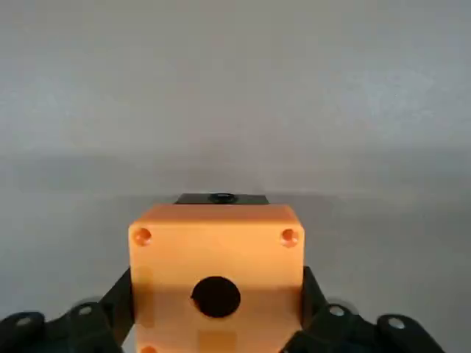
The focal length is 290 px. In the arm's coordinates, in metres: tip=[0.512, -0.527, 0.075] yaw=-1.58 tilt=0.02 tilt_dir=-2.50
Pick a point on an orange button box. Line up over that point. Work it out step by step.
Orange button box: pixel (216, 250)
Where the gripper would land: (221, 273)
Offset right in the image ≈ 0.000 m
Offset up in the image ≈ 0.025 m
Image right, in the arm's axes = (cos(yaw), sin(yaw)) = (cos(-1.58), sin(-1.58)) = (-0.009, -1.000)
Image up, in the arm's axes = (-sin(yaw), cos(yaw)) = (1.000, -0.009)
Move = offset right · image right + offset up · image up = 0.000 · (-0.009, -1.000) + 0.025 · (1.000, -0.009) = (0.025, 0.000) m
New position = tip + move = (0.512, -0.527) + (0.025, 0.000) = (0.537, -0.527) m
Length of the move = √(0.025² + 0.000²) = 0.025 m
Already lined up (within 0.02 m)? 0.025 ≥ 0.02, so no
